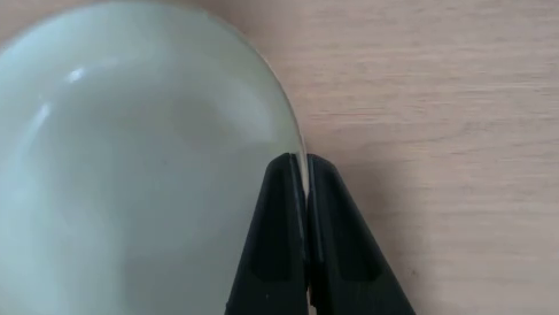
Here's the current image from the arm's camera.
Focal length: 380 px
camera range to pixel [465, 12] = 0.143 m
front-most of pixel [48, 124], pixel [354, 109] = Pixel [354, 109]
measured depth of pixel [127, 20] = 0.148 m
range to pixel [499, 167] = 0.122 m
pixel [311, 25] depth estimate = 0.148 m
